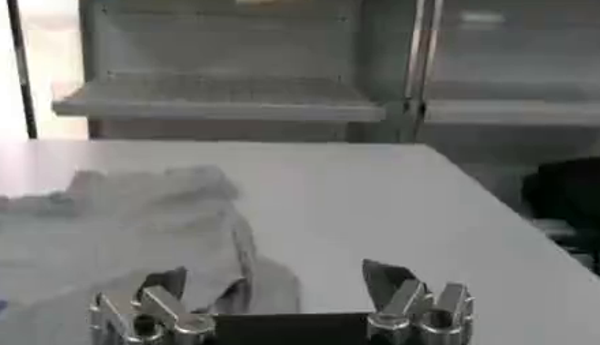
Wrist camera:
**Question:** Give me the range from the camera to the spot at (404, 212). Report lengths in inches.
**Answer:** 19.8 inches

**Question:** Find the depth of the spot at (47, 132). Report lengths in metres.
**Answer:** 1.720 metres

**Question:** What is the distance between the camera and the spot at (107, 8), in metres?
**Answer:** 1.433 metres

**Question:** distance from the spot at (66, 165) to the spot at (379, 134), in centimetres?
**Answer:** 94.8 centimetres

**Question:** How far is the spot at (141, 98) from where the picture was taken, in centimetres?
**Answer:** 123.3 centimetres

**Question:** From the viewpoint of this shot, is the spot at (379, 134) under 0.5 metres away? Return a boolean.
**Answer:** False

